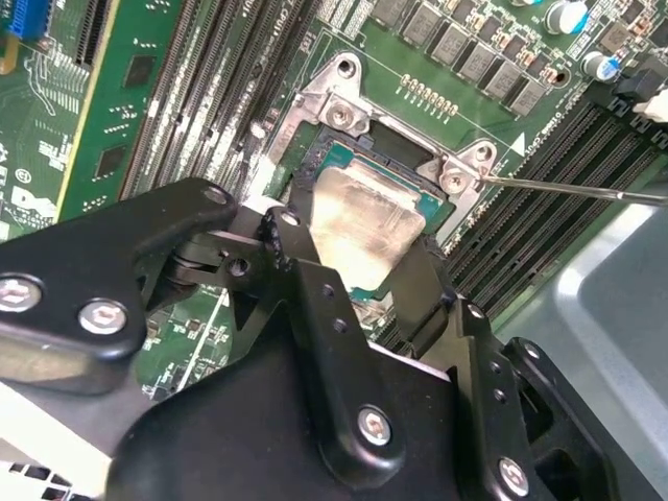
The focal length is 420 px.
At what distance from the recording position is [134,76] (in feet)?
0.366

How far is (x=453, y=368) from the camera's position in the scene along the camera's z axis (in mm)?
95

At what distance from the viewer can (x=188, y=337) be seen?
0.621 feet

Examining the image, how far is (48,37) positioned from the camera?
0.403 feet

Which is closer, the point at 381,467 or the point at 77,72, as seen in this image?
the point at 381,467

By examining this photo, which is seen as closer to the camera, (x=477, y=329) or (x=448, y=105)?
(x=477, y=329)

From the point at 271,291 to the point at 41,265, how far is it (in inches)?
1.83

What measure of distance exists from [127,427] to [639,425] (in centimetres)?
14.3

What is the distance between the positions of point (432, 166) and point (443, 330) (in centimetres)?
5.9

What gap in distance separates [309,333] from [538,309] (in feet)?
0.456

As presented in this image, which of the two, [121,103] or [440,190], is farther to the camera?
[440,190]

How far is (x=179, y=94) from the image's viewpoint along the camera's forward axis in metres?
0.130

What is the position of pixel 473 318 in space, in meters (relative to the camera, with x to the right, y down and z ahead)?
(0.039, 0.019, 0.114)

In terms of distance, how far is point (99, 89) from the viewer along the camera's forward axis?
0.102 m

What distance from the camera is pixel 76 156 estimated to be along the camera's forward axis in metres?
0.108

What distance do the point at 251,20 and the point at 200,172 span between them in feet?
0.171

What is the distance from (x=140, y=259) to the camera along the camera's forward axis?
0.076 meters

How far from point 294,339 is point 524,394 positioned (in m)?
0.064

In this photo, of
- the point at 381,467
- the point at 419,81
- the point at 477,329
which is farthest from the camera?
the point at 419,81

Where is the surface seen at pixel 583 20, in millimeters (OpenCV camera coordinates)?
(71, -64, 115)

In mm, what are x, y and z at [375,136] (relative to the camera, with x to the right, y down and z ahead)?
(15, -38, 140)

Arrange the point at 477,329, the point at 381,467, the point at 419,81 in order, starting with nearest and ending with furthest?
1. the point at 381,467
2. the point at 477,329
3. the point at 419,81

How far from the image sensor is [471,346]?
96mm
